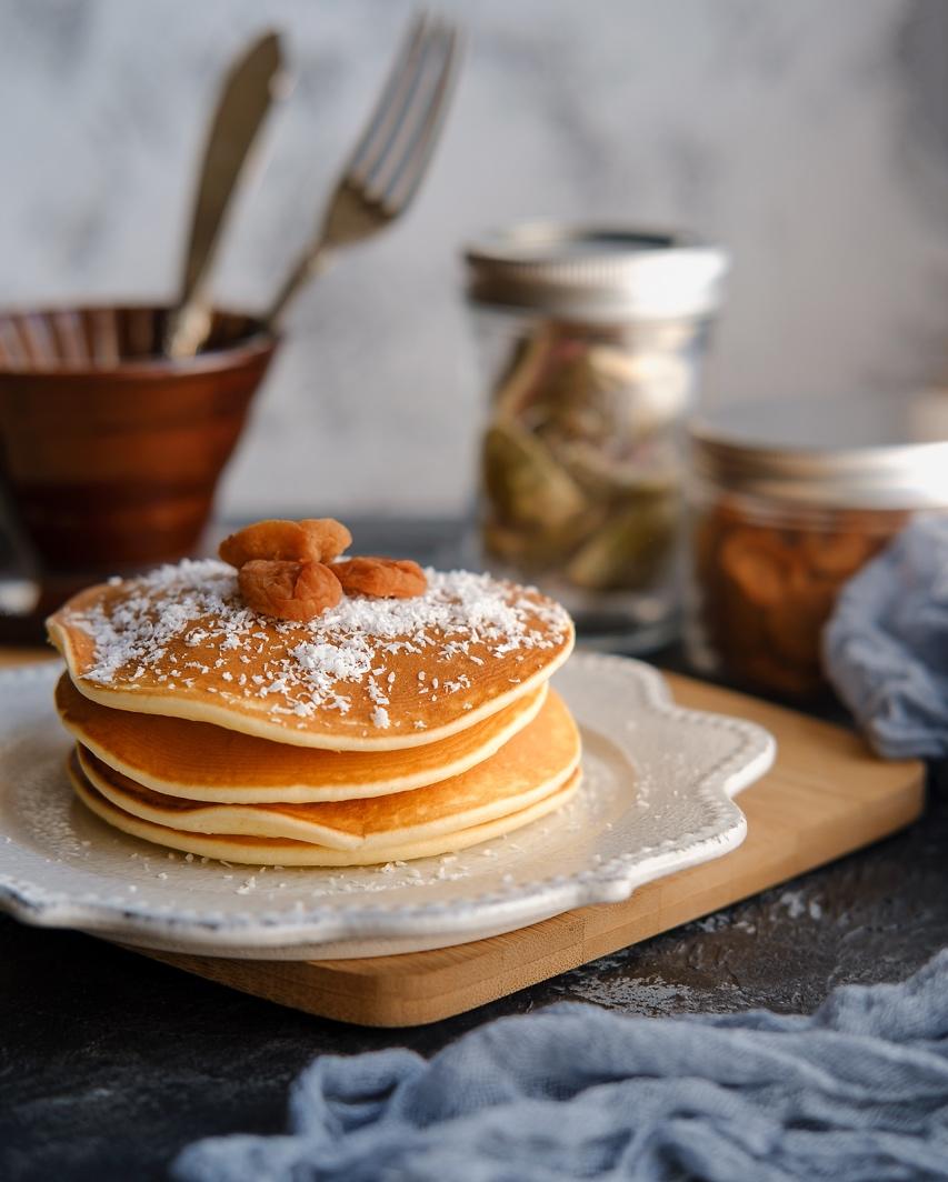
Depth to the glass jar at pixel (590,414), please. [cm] 71.9cm.
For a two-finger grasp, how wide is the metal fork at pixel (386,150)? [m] Around 0.022m, I'd say.
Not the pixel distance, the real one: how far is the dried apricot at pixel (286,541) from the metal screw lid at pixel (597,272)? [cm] Roughly 17.6cm in a straight line.
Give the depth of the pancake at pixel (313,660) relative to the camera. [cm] I'd say 54.9cm.
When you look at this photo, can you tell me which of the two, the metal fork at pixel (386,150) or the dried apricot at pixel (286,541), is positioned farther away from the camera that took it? The metal fork lies farther out.
